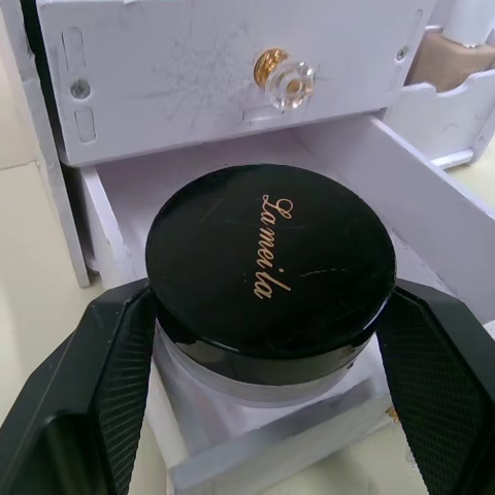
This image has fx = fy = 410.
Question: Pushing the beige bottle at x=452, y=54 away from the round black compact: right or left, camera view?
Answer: Right

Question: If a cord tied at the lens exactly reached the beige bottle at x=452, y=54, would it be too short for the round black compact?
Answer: No

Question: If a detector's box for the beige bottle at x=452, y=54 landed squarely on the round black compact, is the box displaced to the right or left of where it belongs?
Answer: Left

